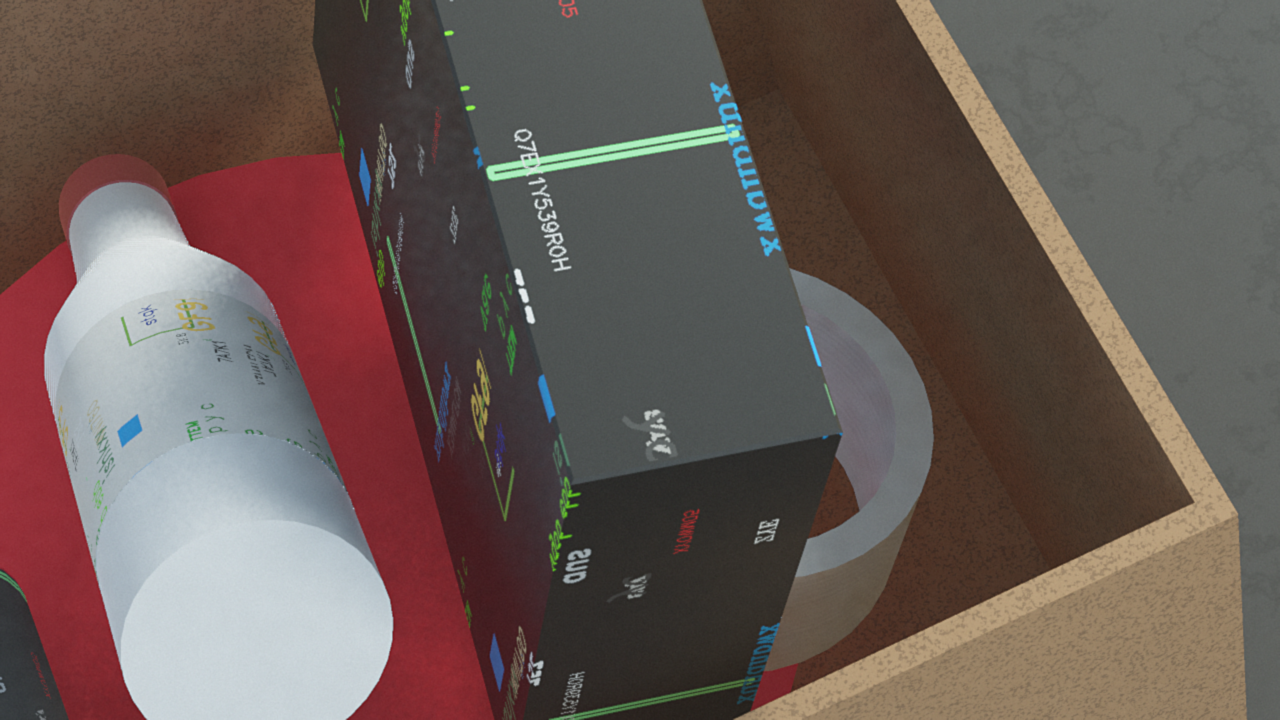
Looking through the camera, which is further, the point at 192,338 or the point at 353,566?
the point at 192,338

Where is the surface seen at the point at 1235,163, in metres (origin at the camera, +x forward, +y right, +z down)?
(1.138, 0.177, -0.059)

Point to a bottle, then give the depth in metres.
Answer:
[203, 473], 0.840 metres

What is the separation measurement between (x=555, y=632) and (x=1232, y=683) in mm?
183

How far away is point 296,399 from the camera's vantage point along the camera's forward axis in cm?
88.9

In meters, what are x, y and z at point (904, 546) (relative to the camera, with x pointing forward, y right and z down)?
(1.089, 0.075, 0.053)

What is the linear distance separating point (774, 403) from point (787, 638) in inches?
7.61

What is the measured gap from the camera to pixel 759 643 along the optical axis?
2.833 ft

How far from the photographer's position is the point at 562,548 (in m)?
0.789

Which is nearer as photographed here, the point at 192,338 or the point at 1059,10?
the point at 192,338

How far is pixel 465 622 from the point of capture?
39.83 inches

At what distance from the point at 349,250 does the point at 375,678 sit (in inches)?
8.83

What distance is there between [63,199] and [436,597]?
0.146 metres

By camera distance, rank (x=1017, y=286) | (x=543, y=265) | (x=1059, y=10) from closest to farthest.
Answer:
1. (x=543, y=265)
2. (x=1017, y=286)
3. (x=1059, y=10)

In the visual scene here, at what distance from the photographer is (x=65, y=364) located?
91.9 centimetres

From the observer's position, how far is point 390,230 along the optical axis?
92.2 centimetres

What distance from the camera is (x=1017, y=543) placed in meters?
1.084

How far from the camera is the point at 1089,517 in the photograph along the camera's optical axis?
0.979 metres
